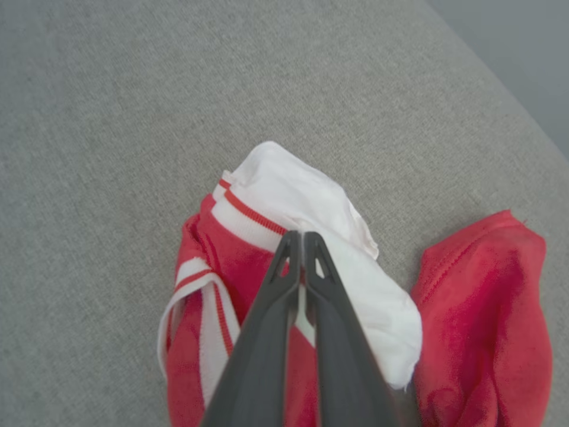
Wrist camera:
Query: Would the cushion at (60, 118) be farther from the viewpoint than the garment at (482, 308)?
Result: yes
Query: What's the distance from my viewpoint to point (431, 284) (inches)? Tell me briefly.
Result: Roughly 5.5 inches from the viewpoint.
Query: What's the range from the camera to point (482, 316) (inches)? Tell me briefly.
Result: 5.3 inches, roughly.
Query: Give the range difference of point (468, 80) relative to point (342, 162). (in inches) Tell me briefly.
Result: Just about 1.1 inches.
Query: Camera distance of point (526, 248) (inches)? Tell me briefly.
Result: 5.3 inches from the camera.
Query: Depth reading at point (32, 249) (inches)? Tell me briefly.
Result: Somewhere near 6.1 inches.
